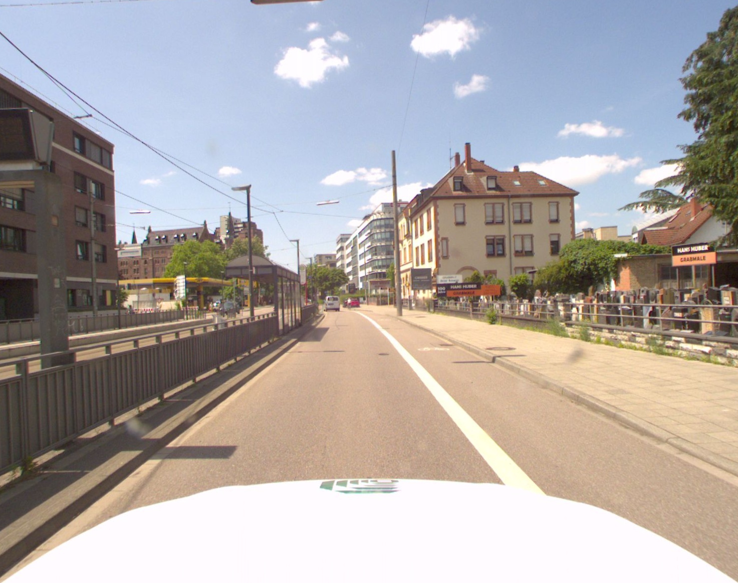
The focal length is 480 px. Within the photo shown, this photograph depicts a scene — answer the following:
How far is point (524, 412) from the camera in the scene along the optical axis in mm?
6315

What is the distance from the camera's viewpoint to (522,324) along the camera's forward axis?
18.5 meters

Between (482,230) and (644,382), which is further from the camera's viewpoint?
(482,230)

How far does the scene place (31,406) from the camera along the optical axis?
4056mm

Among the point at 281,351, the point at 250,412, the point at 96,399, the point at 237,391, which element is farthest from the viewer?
the point at 281,351

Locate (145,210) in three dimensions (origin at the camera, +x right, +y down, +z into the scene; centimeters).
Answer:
(-1709, -612, 3651)

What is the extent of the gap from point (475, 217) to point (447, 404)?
149ft

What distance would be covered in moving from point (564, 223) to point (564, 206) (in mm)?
1707

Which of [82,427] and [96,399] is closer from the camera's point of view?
[82,427]

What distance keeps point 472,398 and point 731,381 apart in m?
3.68

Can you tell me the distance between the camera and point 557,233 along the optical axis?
51.1m

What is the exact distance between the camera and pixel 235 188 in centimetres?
1367

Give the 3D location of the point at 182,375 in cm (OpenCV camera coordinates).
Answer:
(-296, 132, 757)

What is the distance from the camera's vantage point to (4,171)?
4.54 metres

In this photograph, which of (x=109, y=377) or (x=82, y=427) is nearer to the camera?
(x=82, y=427)

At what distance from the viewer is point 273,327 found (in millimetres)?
16071

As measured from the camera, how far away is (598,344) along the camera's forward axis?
39.7 feet

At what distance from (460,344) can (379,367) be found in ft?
17.2

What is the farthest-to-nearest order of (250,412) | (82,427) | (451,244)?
(451,244) → (250,412) → (82,427)

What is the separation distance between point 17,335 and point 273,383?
1678 centimetres

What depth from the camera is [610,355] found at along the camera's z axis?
33.2 ft

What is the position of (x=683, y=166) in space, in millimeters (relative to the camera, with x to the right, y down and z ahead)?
(8783, -3439, 13859)

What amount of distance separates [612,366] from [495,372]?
2068 millimetres
